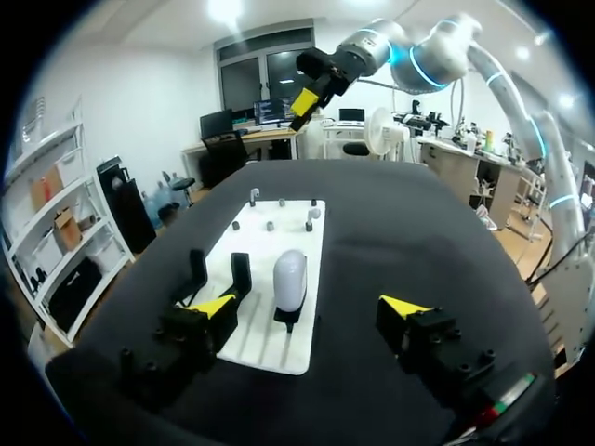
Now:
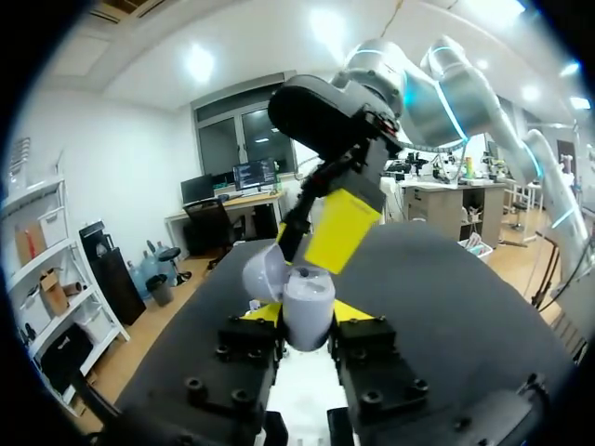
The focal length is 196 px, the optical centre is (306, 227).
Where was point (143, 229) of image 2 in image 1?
[159, 161]
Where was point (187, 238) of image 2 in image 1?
[202, 169]
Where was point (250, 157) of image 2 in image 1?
[272, 95]
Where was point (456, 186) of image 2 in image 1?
[471, 154]
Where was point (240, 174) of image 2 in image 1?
[260, 110]
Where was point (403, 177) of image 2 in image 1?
[421, 133]
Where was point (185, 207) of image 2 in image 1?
[203, 140]
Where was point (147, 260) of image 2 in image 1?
[161, 190]
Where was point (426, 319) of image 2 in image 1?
[400, 227]
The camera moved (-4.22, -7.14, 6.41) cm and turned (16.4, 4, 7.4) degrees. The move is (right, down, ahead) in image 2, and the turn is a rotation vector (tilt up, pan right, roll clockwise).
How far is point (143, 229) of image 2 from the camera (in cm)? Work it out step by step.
In image 1: (159, 161)
Lens distortion: too large to triangulate
Depth ≈ 178.2 cm
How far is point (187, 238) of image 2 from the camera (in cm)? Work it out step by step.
In image 1: (202, 169)
Lens distortion: too large to triangulate
Depth ≈ 260.6 cm
